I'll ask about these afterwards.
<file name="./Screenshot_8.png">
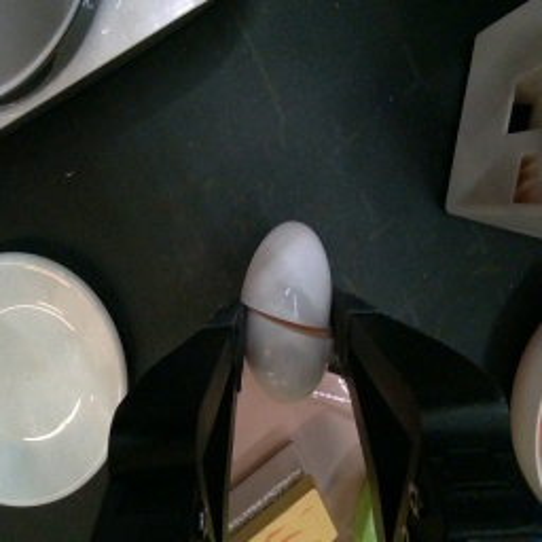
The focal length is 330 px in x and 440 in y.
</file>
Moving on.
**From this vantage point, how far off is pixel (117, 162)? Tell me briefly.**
It's about 6.4 inches away.

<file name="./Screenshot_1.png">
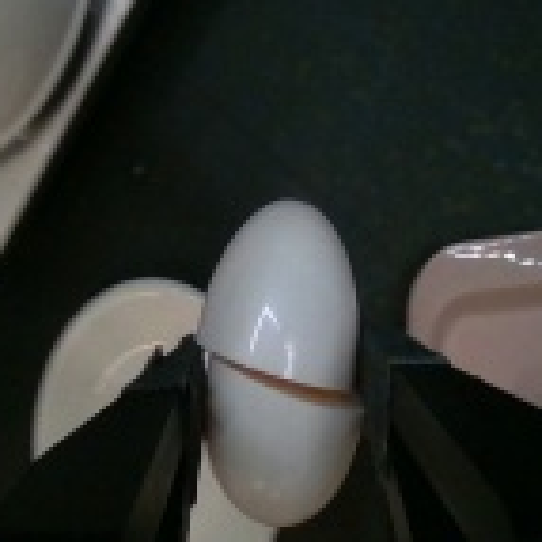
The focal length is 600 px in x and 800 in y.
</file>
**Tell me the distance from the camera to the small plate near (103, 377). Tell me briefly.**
Roughly 8.5 inches.

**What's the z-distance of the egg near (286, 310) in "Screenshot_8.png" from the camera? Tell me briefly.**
Its depth is about 4.8 inches.

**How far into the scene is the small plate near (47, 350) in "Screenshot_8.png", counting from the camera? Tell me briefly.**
6.3 inches or so.

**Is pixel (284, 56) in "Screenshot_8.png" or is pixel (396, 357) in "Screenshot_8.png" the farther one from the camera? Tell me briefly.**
It's pixel (284, 56) in "Screenshot_8.png".

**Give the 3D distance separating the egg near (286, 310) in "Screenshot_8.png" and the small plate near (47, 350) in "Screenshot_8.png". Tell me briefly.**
About 4.8 inches, straight-line.

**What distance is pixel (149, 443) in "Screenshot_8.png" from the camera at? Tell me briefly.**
I'd say 2.8 inches.

